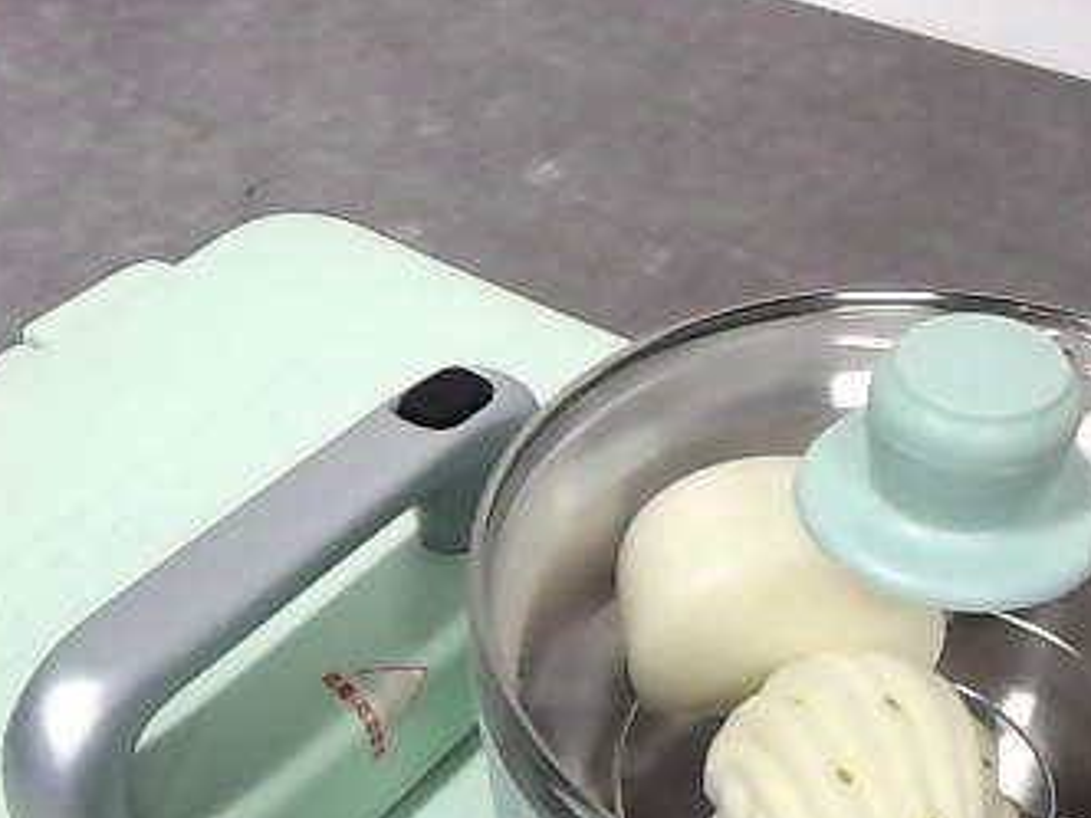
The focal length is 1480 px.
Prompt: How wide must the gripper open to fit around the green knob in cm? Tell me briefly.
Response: 4.0 centimeters

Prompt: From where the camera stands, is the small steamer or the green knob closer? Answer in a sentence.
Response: It looks like the green knob is nearer.

